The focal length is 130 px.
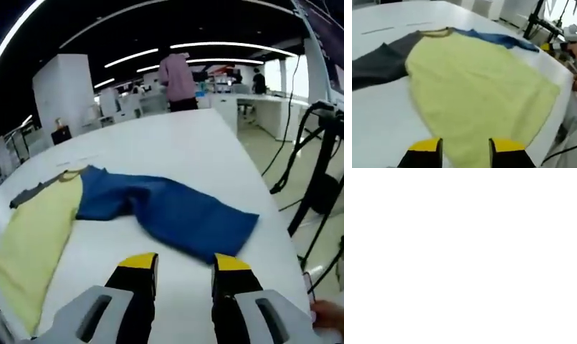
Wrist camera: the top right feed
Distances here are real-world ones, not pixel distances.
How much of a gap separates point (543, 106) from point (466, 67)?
205 millimetres

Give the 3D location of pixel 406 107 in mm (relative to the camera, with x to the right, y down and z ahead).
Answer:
(-92, 37, 193)

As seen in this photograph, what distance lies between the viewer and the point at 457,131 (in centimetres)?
18.4

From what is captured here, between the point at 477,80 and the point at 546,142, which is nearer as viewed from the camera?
the point at 546,142

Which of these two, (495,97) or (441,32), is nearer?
(495,97)

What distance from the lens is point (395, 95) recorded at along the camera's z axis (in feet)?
0.672

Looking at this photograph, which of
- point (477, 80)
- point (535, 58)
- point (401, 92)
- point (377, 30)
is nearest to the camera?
point (401, 92)

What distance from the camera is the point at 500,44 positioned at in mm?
470

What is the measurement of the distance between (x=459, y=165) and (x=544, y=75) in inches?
14.90

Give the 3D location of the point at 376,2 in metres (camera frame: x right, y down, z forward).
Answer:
(-1.399, -1.301, 1.442)

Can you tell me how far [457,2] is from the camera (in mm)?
2648

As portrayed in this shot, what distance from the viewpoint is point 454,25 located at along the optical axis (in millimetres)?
531

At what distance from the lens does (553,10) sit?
3.130 m

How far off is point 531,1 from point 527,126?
16.217 ft

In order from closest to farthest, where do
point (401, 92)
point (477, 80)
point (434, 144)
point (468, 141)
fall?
point (434, 144) → point (468, 141) → point (401, 92) → point (477, 80)

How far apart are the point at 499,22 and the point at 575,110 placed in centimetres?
430.5

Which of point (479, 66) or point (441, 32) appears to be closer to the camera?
point (479, 66)

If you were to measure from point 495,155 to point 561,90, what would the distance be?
394 mm

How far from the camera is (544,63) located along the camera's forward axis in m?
0.464

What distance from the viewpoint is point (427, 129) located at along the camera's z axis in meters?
0.176

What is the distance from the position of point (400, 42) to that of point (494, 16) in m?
4.451

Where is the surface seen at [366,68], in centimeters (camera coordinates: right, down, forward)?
(-21.0, -3.3, 22.3)

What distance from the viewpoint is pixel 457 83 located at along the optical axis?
25.7cm
